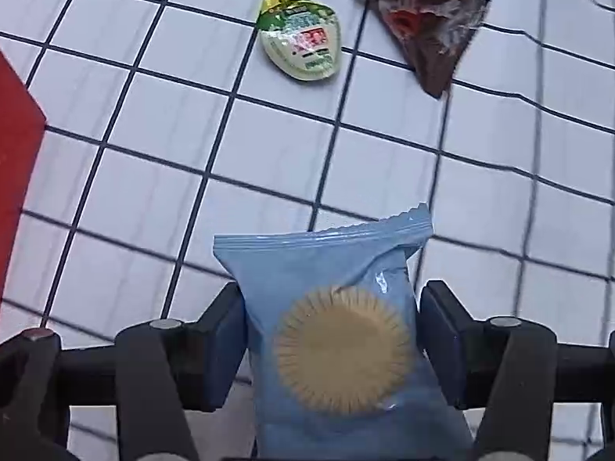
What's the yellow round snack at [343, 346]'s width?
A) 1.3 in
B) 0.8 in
A
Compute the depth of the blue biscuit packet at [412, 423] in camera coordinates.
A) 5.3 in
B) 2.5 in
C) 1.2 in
A
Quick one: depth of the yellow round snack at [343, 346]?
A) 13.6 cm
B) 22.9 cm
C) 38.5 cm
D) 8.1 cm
A
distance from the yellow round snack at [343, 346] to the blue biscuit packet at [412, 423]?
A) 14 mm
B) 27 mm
B
